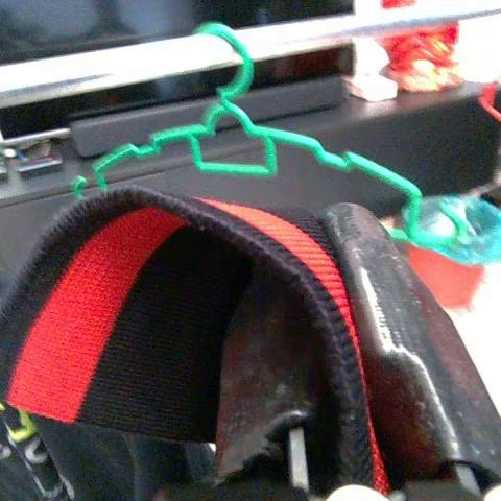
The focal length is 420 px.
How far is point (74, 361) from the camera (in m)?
0.077
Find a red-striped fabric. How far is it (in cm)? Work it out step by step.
Pixel: (74, 324)
Opposite edges: (55, 289), (114, 321)
Apparent size = sqrt((114 - 55)**2 + (321 - 289)**2) = 67 px
Actual size ~ 1.2 cm
Distance = focal length * actual size / apparent size = 420 * 1.2 / 67 = 7.5 cm
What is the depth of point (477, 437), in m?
0.066
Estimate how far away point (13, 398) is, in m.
0.076
